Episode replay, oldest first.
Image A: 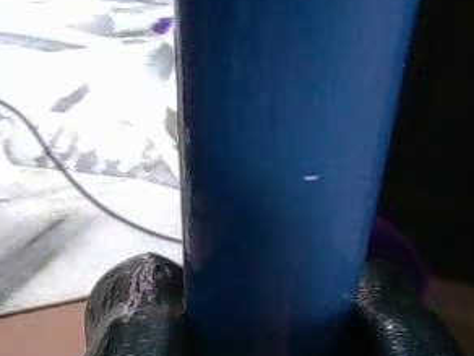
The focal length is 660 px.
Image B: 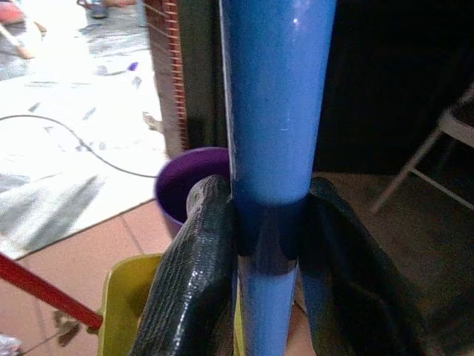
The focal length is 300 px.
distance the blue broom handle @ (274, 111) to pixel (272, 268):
5.1 centimetres
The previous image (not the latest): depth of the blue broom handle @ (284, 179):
6.7 centimetres
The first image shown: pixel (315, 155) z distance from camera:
6.7 centimetres
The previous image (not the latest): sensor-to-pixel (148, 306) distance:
7.9 centimetres
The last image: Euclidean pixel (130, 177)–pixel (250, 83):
117.0 centimetres
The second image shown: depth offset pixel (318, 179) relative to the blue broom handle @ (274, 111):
2.6 centimetres
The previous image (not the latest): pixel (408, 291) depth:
8.5 centimetres
